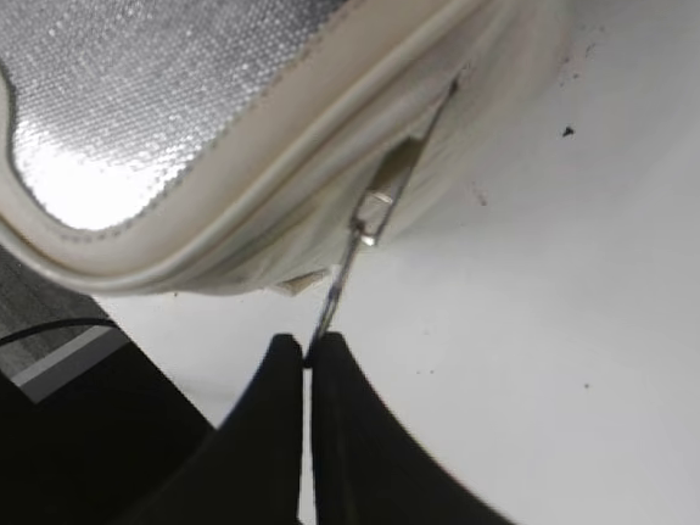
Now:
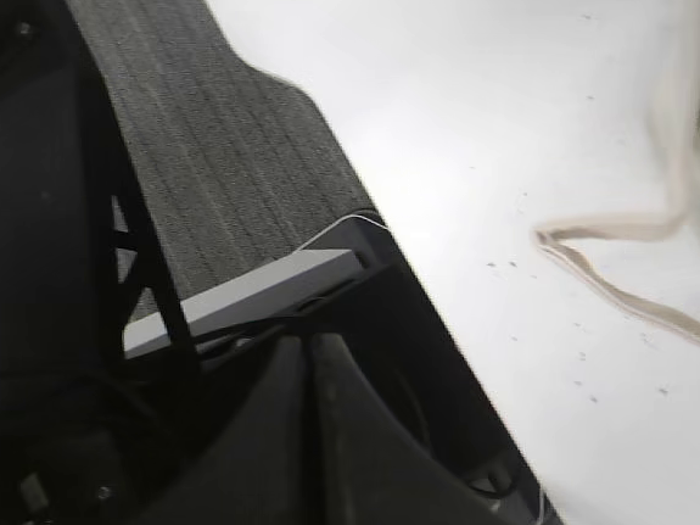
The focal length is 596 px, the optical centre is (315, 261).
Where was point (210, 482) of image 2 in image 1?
on the gripper
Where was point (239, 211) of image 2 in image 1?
hidden
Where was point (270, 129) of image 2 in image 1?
hidden
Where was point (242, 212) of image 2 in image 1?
hidden
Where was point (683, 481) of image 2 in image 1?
[257, 340]
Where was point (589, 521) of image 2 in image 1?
[213, 399]
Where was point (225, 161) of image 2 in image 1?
hidden
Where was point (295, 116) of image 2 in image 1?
hidden
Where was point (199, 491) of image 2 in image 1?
on the gripper
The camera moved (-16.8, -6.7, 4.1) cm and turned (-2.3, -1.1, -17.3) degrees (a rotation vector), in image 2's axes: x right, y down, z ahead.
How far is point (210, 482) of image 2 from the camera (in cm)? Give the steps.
In image 1: it moves with the camera, so can't triangulate
Estimated depth: about 7.2 cm
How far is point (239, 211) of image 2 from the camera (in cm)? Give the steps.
In image 1: hidden, so can't triangulate
Estimated depth: about 109.0 cm
